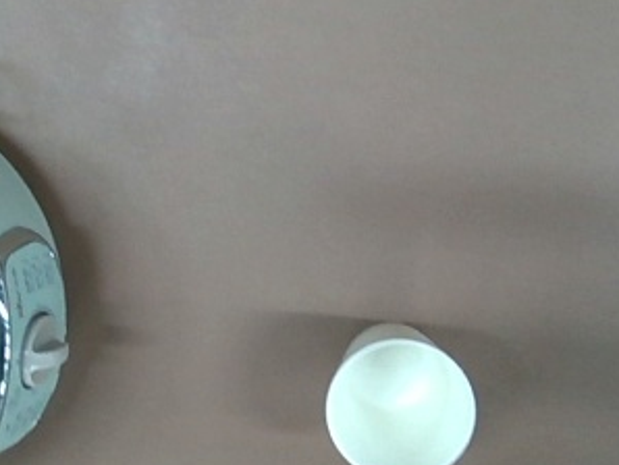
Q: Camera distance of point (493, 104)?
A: ~48.3 cm
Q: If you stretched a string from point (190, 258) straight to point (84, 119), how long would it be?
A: ~10.8 cm
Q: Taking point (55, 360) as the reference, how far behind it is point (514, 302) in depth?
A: ~7.9 cm
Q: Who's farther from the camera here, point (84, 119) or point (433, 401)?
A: point (84, 119)
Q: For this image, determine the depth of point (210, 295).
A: ~50.4 cm
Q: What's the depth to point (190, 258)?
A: ~50.1 cm
